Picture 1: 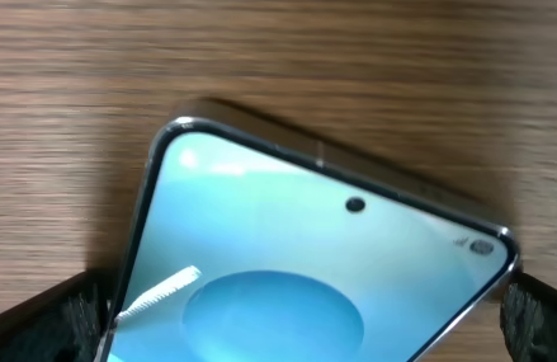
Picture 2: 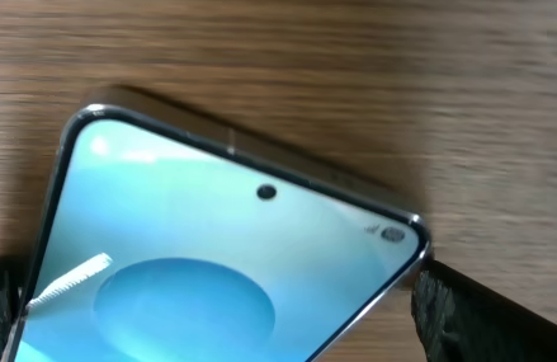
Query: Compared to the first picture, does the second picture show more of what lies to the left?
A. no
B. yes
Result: A. no
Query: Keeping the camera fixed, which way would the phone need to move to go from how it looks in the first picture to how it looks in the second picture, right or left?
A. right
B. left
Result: B. left
